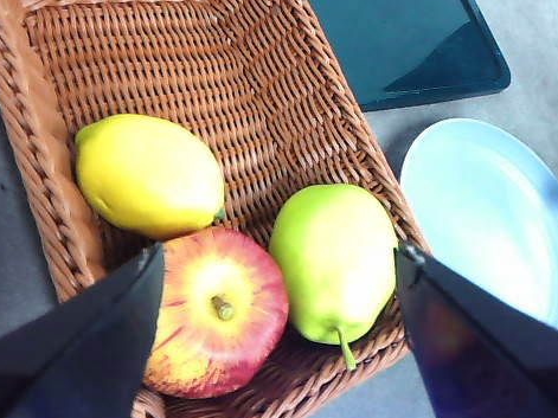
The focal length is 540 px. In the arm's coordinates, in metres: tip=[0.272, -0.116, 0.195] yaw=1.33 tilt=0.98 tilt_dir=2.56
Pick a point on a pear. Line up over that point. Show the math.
Pear: pixel (338, 256)
Going straight down, the gripper lands at: (120, 387)
Error right in the image ≈ 0.077 m
Error up in the image ≈ 0.051 m
Image right, in the arm's axes = (cos(yaw), sin(yaw)) = (cos(1.33), sin(1.33)) = (0.238, 0.971)
Image up, in the arm's axes = (-sin(yaw), cos(yaw)) = (-0.971, 0.238)
Move = error right × image right + error up × image up = 0.077 × (0.238, 0.971) + 0.051 × (-0.971, 0.238) = (-0.031, 0.087) m
New position = tip + move = (0.272, -0.116) + (-0.031, 0.087) = (0.241, -0.029) m
Length of the move = √((-0.031)² + 0.087²) = 0.092 m
Already lined up (within 0.02 m)? 0.092 ≥ 0.02, so no
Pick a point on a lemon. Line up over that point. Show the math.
Lemon: pixel (151, 175)
Going straight down, the gripper lands at: (120, 387)
Error right in the image ≈ -0.012 m, after correcting for the viewing angle (in raw pixels, the point is right of the landing spot)
Error up in the image ≈ 0.083 m
Image right, in the arm's axes = (cos(yaw), sin(yaw)) = (cos(1.33), sin(1.33)) = (0.238, 0.971)
Image up, in the arm's axes = (-sin(yaw), cos(yaw)) = (-0.971, 0.238)
Move = error right × image right + error up × image up = -0.012 × (0.238, 0.971) + 0.083 × (-0.971, 0.238) = (-0.083, 0.008) m
New position = tip + move = (0.272, -0.116) + (-0.083, 0.008) = (0.189, -0.108) m
Length of the move = √((-0.083)² + 0.008²) = 0.083 m
Already lined up (within 0.02 m)? 0.083 ≥ 0.02, so no
